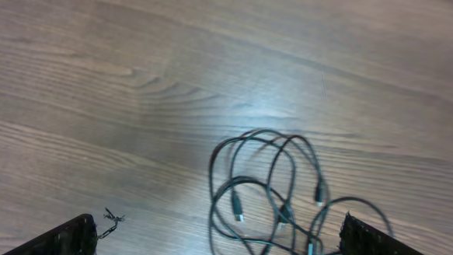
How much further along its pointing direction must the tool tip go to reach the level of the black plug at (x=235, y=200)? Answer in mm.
The black plug at (x=235, y=200) is 244 mm ahead.
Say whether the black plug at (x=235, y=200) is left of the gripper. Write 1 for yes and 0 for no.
0
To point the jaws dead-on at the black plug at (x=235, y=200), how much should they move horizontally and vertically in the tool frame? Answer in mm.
You'd move 21 mm right and 188 mm down.
